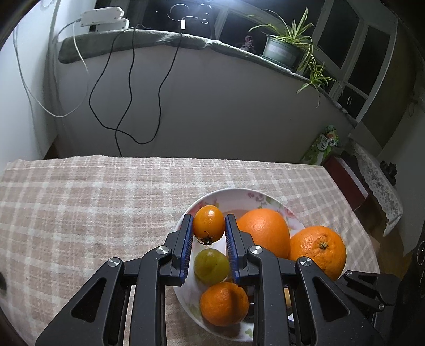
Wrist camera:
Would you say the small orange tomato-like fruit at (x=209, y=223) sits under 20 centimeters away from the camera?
Yep.
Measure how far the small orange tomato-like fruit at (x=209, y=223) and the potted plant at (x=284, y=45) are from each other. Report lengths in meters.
0.644 meters.
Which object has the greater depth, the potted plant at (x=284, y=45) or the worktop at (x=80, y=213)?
The potted plant.
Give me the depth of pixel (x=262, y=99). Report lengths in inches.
20.1 inches.
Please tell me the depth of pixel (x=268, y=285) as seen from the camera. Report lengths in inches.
2.1 inches.
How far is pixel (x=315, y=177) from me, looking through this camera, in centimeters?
35.2 centimeters.
